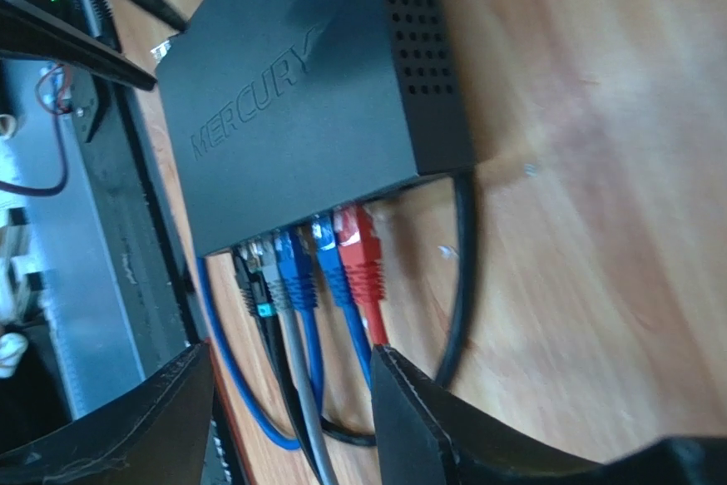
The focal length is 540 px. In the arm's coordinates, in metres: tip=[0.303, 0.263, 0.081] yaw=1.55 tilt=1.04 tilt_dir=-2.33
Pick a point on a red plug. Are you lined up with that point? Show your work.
Red plug: pixel (363, 256)
Spot straight below the gripper: (438, 313)
Gap right in the picture ≈ -0.015 m
Gap up in the picture ≈ 0.021 m
Picture right, in the arm's axes = (cos(yaw), sin(yaw)) = (cos(1.55), sin(1.55)) = (0.021, 1.000)
Picture up, in the arm's axes = (-sin(yaw), cos(yaw)) = (-1.000, 0.021)
Move = gap right × picture right + gap up × picture up = -0.015 × (0.021, 1.000) + 0.021 × (-1.000, 0.021) = (-0.021, -0.015) m
New position = tip + move = (0.303, 0.263) + (-0.021, -0.015) = (0.282, 0.248) m
Distance to move = √((-0.021)² + (-0.015)²) = 0.026 m
Lined up (within 0.02 m)? 0.026 ≥ 0.02, so no
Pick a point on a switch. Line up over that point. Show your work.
Switch: pixel (302, 100)
Spot straight below the gripper: (438, 313)
Gap right in the picture ≈ -0.036 m
Gap up in the picture ≈ 0.072 m
Picture right, in the arm's axes = (cos(yaw), sin(yaw)) = (cos(1.55), sin(1.55)) = (0.021, 1.000)
Picture up, in the arm's axes = (-sin(yaw), cos(yaw)) = (-1.000, 0.021)
Move = gap right × picture right + gap up × picture up = -0.036 × (0.021, 1.000) + 0.072 × (-1.000, 0.021) = (-0.073, -0.034) m
New position = tip + move = (0.303, 0.263) + (-0.073, -0.034) = (0.230, 0.229) m
Distance to move = √((-0.073)² + (-0.034)²) = 0.081 m
Lined up to begin with (within 0.02 m)? 0.081 ≥ 0.02, so no
